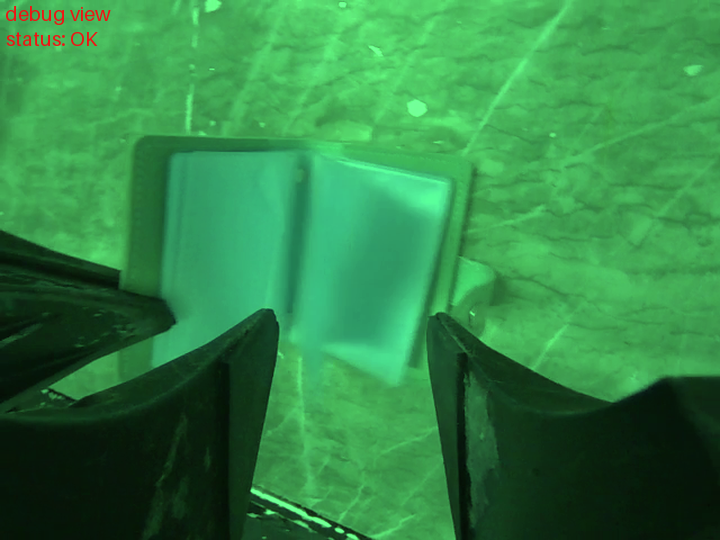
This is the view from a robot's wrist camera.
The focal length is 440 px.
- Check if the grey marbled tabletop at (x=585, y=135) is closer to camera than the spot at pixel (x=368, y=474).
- Yes
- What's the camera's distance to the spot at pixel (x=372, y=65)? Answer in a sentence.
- Seen from the camera, the spot at pixel (x=372, y=65) lies at a depth of 18.8 centimetres.
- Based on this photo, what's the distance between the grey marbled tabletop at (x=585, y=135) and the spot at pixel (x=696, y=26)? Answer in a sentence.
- The spot at pixel (x=696, y=26) lies at a distance from the grey marbled tabletop at (x=585, y=135) of about 4.7 centimetres.
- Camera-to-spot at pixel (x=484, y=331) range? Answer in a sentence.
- The depth of the spot at pixel (x=484, y=331) is 19.5 centimetres.
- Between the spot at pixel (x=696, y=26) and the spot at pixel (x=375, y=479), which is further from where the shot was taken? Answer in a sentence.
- Ranking the spot at pixel (x=375, y=479) and the spot at pixel (x=696, y=26) by depth, the farther comes out as the spot at pixel (x=375, y=479).
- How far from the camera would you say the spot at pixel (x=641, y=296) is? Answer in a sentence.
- In this image, the depth of the spot at pixel (x=641, y=296) is roughly 17.1 centimetres.
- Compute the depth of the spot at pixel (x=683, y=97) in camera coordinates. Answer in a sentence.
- Along the camera's viewing axis, the spot at pixel (x=683, y=97) is 15.4 centimetres out.
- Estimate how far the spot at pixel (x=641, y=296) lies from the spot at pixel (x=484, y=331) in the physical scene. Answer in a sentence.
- The direct distance between the spot at pixel (x=484, y=331) and the spot at pixel (x=641, y=296) works out to 6.3 centimetres.
